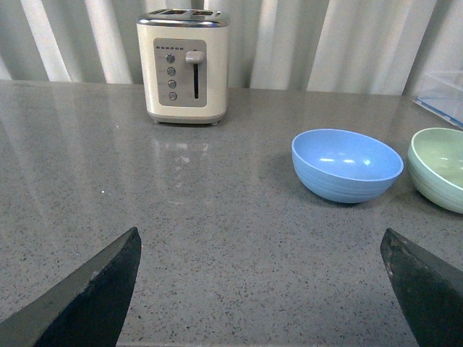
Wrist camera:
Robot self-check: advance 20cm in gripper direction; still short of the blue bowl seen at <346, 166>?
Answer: yes
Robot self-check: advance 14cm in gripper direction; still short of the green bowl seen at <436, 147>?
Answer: yes
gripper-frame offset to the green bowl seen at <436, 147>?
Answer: right 30cm / down 10cm / forward 31cm
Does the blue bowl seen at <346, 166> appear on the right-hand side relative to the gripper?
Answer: yes
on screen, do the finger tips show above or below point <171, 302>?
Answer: above
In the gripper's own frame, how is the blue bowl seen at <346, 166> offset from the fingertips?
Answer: right 15cm / down 12cm / forward 28cm
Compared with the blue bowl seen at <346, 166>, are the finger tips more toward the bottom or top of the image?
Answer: bottom
